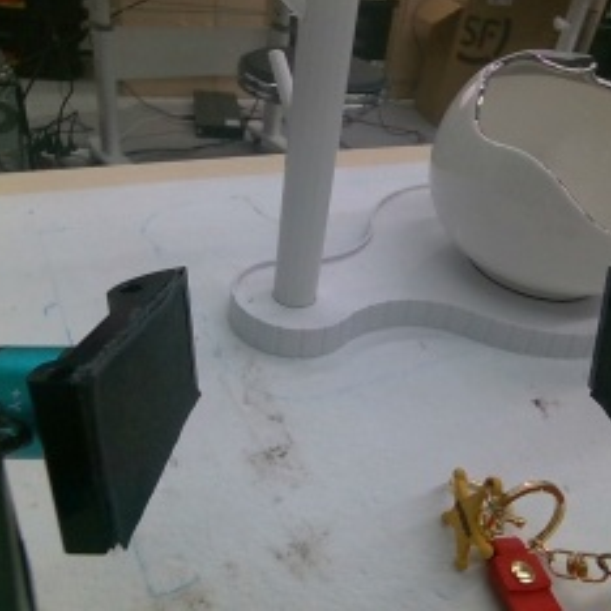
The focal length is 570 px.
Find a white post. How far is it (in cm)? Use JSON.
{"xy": [327, 22], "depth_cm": 19.5}
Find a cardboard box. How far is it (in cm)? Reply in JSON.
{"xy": [492, 27], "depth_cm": 242.9}
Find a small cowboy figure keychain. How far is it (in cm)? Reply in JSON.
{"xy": [515, 586], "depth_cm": 16.8}
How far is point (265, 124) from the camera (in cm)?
209.9
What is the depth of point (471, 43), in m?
2.462
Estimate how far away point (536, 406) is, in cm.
24.8
